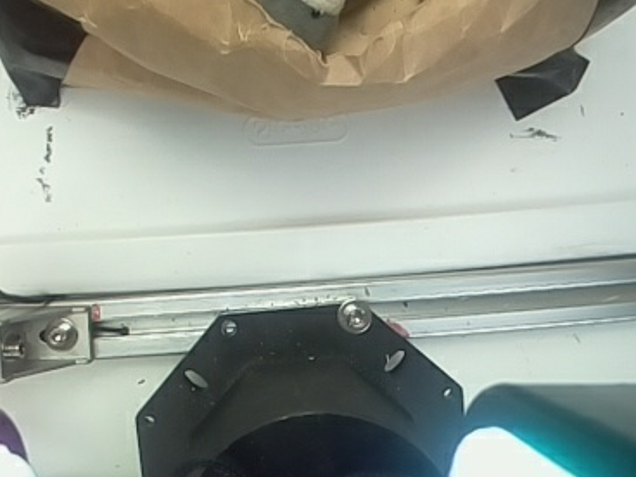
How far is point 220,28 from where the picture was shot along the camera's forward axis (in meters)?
0.157

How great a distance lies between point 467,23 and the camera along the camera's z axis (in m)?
0.172

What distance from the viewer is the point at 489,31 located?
0.574ft

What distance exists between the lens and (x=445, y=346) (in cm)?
30.2

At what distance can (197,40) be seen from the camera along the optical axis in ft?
0.526

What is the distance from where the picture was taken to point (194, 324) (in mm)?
287

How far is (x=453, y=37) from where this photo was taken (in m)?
0.173

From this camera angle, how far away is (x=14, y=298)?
27.5 centimetres
